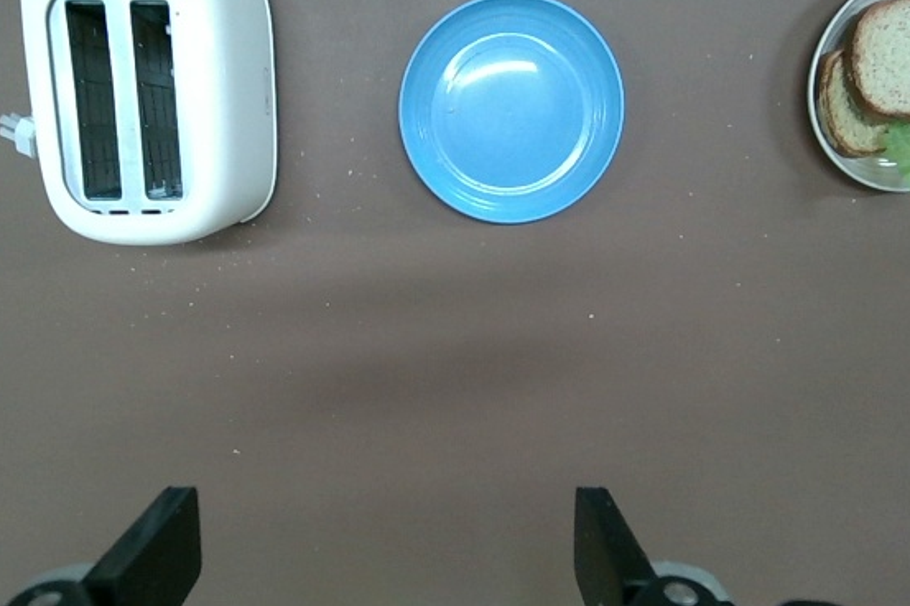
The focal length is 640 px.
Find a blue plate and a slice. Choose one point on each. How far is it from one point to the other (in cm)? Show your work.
Blue plate: pixel (510, 99), depth ≈ 57.5 cm
Slice: pixel (902, 38), depth ≈ 53.5 cm
Difference across the image ≈ 33.0 cm
Depth difference = 57.5 - 53.5 = 4.0 cm
Distance = √(difference across the image² + depth difference²) = √(33.0² + 4.0²) = 33.2 cm
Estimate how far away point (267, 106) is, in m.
0.54
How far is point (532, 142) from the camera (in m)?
0.58
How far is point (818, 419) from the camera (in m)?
0.65
